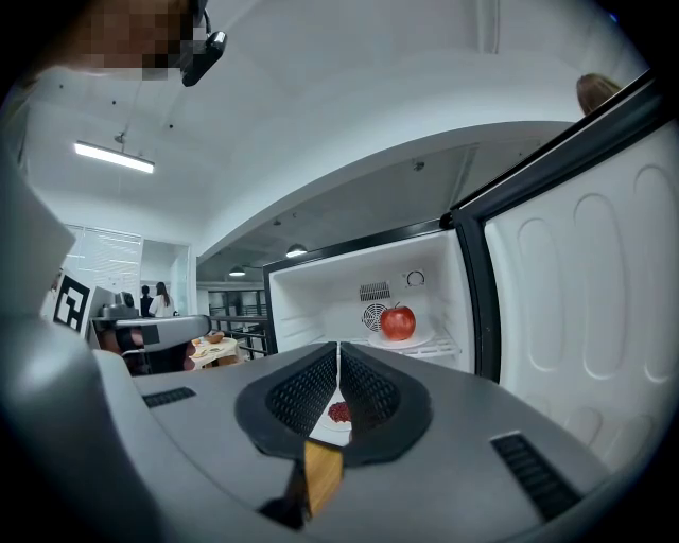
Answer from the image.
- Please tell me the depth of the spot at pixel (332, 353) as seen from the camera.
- The distance from the camera to the spot at pixel (332, 353) is 10.2 cm.
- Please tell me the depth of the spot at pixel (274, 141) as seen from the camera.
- The distance from the camera to the spot at pixel (274, 141) is 169.2 cm.
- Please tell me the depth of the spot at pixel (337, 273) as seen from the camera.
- The distance from the camera to the spot at pixel (337, 273) is 39.4 cm.
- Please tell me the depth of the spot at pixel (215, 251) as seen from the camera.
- The distance from the camera to the spot at pixel (215, 251) is 245.6 cm.
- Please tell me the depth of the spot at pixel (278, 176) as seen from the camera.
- The distance from the camera to the spot at pixel (278, 176) is 155.2 cm.
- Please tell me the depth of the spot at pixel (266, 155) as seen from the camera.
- The distance from the camera to the spot at pixel (266, 155) is 172.8 cm.
